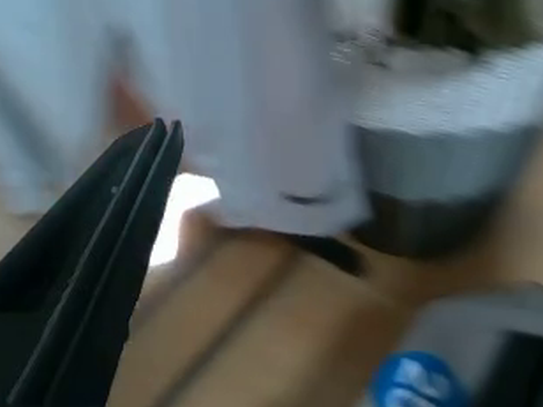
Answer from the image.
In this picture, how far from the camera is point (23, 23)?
Approx. 0.712 meters.

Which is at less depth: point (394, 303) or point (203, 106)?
Point (203, 106).

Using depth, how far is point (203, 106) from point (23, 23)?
Approx. 0.231 meters.

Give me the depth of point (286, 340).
Approx. 1.034 meters.

